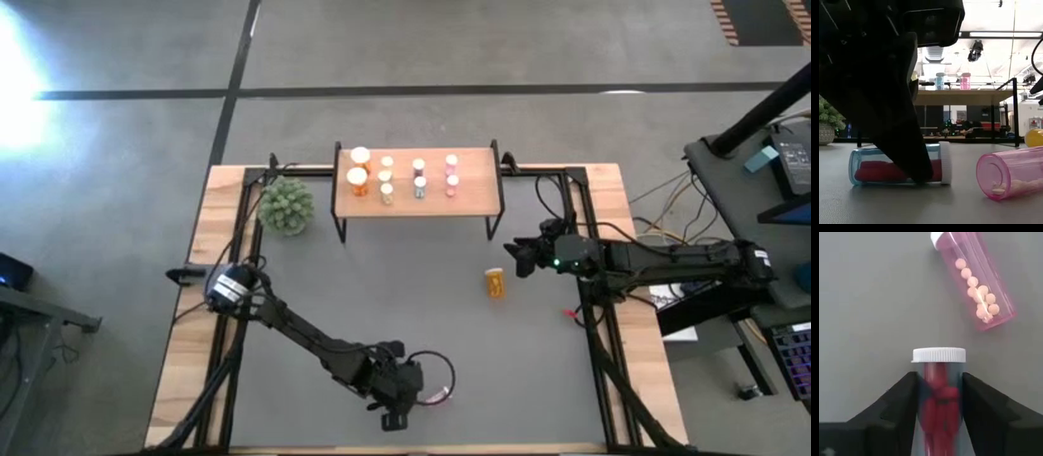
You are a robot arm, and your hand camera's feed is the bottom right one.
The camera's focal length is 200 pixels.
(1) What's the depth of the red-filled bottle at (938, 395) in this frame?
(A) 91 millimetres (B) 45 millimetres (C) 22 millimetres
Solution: A
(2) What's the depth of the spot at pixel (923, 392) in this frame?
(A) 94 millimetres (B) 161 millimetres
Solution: A
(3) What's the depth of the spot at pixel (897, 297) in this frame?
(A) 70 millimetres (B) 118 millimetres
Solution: B
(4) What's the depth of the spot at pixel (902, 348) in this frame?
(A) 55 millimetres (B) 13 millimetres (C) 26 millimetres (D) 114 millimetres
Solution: D
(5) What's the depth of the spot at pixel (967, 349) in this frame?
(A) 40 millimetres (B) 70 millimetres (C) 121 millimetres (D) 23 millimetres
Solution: C
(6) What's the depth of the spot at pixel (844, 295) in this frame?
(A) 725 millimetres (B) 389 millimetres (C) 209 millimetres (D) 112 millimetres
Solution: D
